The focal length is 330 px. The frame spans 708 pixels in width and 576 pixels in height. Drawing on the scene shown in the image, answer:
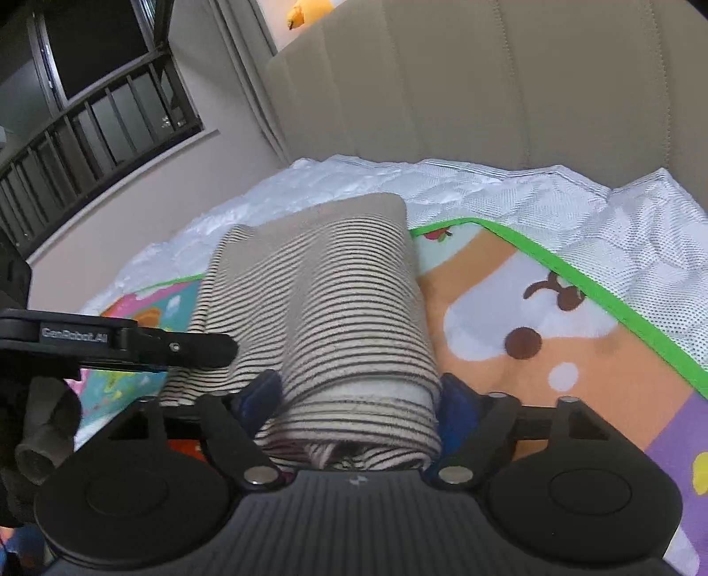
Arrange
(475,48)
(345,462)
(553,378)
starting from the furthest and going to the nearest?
1. (475,48)
2. (553,378)
3. (345,462)

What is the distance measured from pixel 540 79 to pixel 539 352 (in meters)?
0.31

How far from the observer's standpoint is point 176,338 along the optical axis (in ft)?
0.46

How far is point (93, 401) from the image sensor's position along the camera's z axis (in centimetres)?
27.5

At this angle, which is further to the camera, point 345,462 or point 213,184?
point 213,184

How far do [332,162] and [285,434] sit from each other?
653 mm

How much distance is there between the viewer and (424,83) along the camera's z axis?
403 mm

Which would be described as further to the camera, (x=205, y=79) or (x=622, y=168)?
(x=205, y=79)

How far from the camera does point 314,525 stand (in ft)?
0.14

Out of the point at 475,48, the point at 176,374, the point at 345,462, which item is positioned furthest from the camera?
the point at 475,48

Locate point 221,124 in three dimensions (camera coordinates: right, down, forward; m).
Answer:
(-0.711, -0.906, 1.422)

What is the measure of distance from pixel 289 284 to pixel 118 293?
596mm

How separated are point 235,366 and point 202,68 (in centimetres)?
180.2

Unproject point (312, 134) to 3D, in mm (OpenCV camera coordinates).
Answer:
(-115, -405, 731)

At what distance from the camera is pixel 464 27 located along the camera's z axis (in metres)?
0.29

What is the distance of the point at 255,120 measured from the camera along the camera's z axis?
148.9 cm

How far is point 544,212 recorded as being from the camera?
270mm

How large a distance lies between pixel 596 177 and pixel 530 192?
0.09 meters

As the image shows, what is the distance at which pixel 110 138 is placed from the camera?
1226mm

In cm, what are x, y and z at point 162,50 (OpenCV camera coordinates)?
(-102.8, -130.7, 111.8)

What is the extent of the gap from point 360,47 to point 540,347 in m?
0.55

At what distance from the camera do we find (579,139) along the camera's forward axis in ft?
0.90
